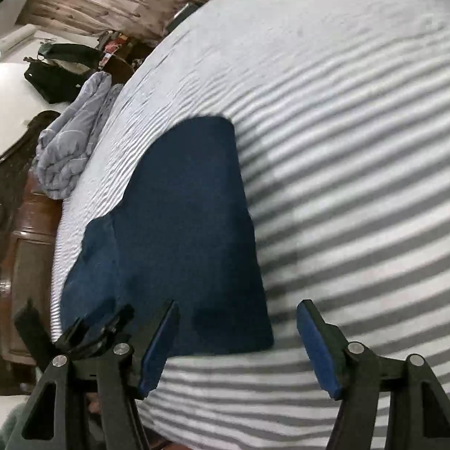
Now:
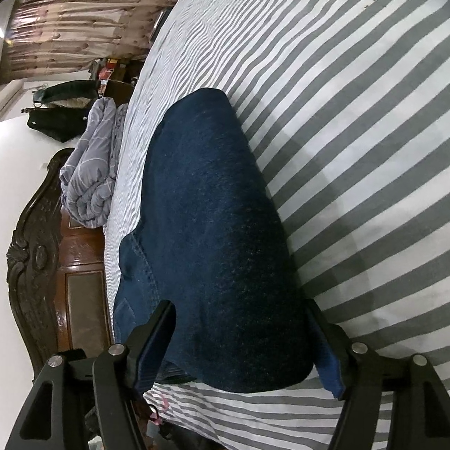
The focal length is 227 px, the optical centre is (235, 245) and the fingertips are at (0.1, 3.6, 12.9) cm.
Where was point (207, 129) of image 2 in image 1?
[210, 152]
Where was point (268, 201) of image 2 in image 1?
[249, 224]
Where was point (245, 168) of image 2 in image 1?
[233, 193]
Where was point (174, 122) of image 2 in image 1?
[180, 134]
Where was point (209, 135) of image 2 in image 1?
[210, 157]
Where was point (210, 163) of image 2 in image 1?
[205, 181]
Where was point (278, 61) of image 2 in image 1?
[282, 113]
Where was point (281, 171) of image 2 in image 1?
[261, 201]
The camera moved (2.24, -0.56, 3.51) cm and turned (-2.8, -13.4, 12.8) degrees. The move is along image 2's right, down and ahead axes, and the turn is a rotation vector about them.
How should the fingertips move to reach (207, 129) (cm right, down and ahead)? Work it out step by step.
In image 1: (210, 152)
Lens distortion: noticeable, but triangulation still works here
With the camera's turn undone = (210, 152) rotated by (2.8, 13.4, -12.8) degrees = (241, 142)
Shift in x = 241 - 207 = 34 px
Pixels from centre = 241 - 235 = 6 px
Depth = (focal length × move right - pixels from centre × move ahead) / shift = (227 × 2.24 - 6 × 3.51) / 34 = (508.48 - 21.06) / 34 = 487.42 / 34 = 14.3 cm
Right of the camera ≈ -2.0 cm
Down from the camera ≈ -8.1 cm
From the fingertips = (right, down, depth) - fingertips = (-2.0, -8.1, 14.3) - (0.1, 3.6, 12.9) = (-2.1, -11.7, 1.4) cm
Is that point where the fingertips would close? no
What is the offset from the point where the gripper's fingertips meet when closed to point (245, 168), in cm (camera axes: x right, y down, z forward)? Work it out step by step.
In image 1: (233, 193)
Lens distortion: small
With the camera's turn undone = (233, 193) rotated by (2.8, 13.4, -12.8) degrees = (274, 176)
Shift in x = 274 - 245 = 29 px
Pixels from centre = 274 - 235 = 39 px
Depth = (focal length × move right - pixels from centre × move ahead) / shift = (227 × 2.24 - 39 × 3.51) / 29 = (508.48 - 136.89) / 29 = 371.59 / 29 = 12.8 cm
Right of the camera ≈ 0.6 cm
Down from the camera ≈ -4.5 cm
From the fingertips = (right, down, depth) - fingertips = (0.6, -4.5, 12.8) - (0.1, 3.6, 12.9) = (0.5, -8.1, -0.1) cm
Is that point where the fingertips would close? no
